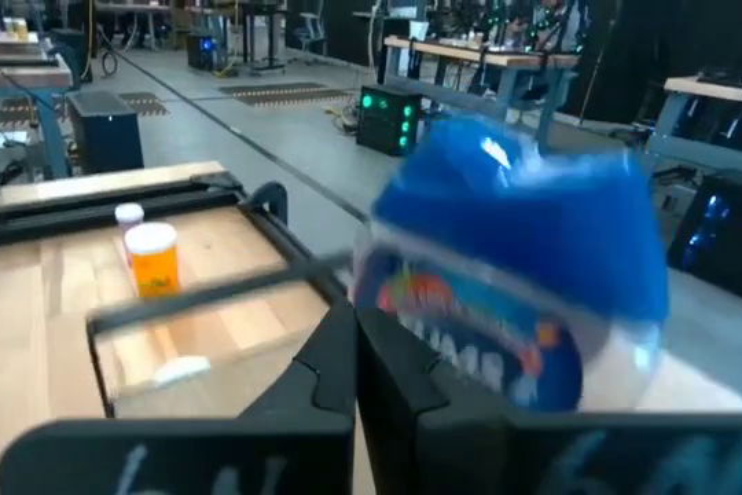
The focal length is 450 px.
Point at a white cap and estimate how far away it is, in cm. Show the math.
Location: (150, 238)
Endpoints: (125, 239), (176, 239)
Size in pixels = 176 - 125 = 51 px
Actual size ≈ 4.5 cm
Depth = focal length × actual size / size in pixels = 450 × 4.5 / 51 = 39.7 cm
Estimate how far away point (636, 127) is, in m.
3.694
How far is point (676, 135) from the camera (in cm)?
238.5
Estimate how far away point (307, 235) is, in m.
2.277
